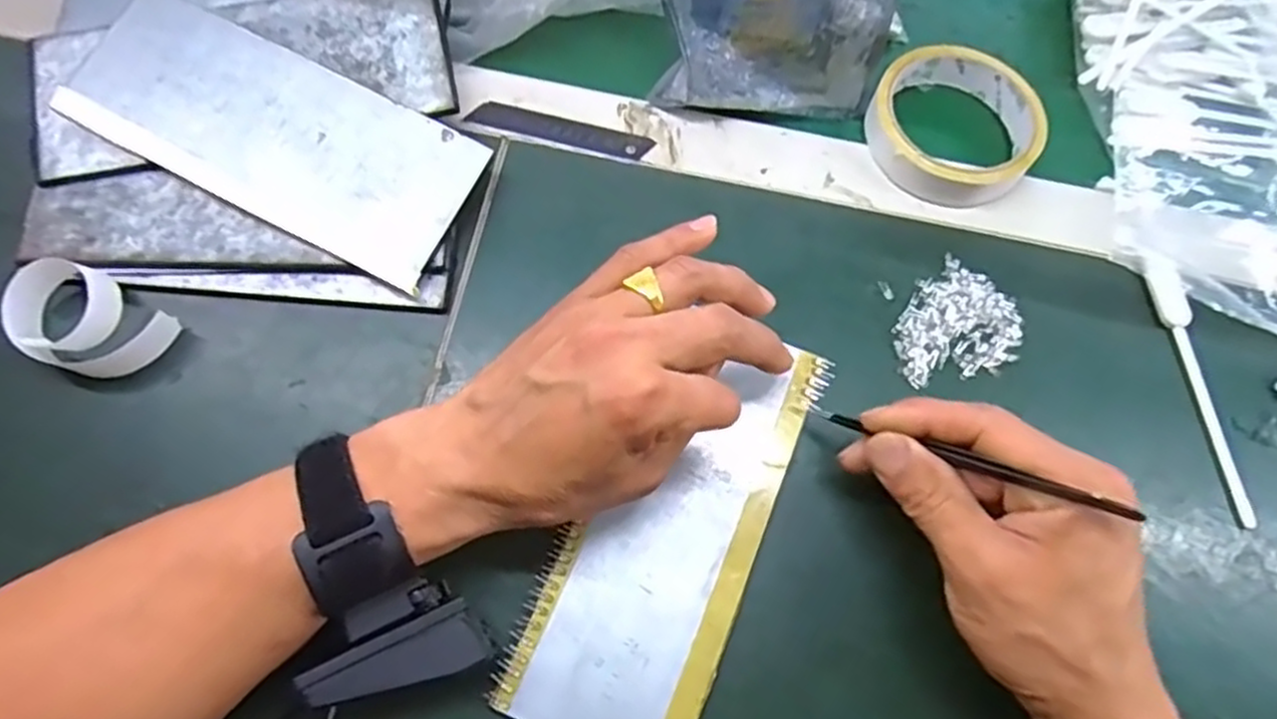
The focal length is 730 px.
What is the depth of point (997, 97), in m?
0.387
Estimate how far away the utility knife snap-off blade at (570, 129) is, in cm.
40.0
